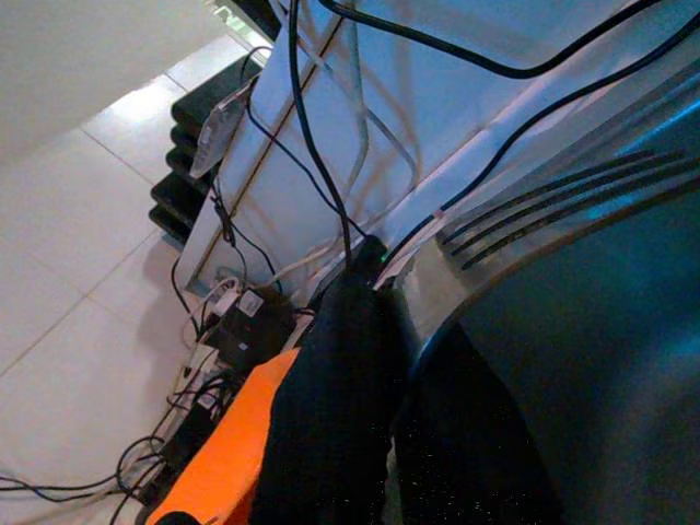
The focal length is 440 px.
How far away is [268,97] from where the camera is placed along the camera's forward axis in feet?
1.474

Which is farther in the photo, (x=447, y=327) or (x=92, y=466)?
(x=92, y=466)

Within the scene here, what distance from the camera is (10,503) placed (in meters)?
0.658

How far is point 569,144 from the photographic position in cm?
31.7

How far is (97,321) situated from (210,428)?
0.371 metres

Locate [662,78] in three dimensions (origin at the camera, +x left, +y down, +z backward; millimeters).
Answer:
(-195, -114, -272)

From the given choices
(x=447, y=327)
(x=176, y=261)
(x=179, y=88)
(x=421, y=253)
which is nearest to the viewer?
(x=447, y=327)

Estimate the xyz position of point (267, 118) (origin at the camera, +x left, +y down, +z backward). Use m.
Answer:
(0.089, -0.153, -0.471)

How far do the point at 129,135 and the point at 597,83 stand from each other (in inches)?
37.21

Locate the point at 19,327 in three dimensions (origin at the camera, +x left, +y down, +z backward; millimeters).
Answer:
(567, 115, -748)

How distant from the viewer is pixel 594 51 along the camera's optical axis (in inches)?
11.94

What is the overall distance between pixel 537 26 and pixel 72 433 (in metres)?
0.853

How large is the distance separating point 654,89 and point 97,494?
0.885 metres

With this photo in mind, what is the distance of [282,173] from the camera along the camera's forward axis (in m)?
0.532

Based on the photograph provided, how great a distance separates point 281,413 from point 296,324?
0.683 m

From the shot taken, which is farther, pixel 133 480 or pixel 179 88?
pixel 179 88

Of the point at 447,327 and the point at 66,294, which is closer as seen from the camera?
the point at 447,327

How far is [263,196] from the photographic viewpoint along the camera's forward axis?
0.584 meters

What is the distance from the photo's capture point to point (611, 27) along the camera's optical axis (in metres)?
0.269

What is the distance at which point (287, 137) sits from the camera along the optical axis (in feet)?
1.593

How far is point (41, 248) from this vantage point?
807 millimetres

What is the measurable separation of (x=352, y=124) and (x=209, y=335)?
45.8 centimetres

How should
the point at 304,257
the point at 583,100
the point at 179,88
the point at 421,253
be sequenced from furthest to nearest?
the point at 179,88, the point at 304,257, the point at 583,100, the point at 421,253
